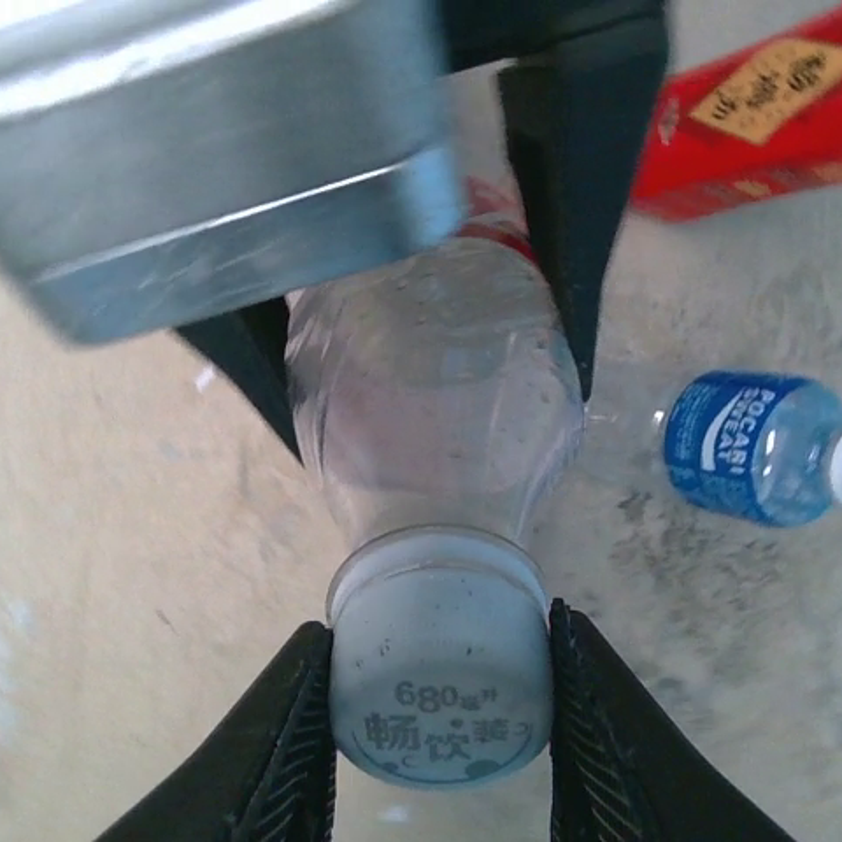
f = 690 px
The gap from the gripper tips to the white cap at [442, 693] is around 0.3 in.
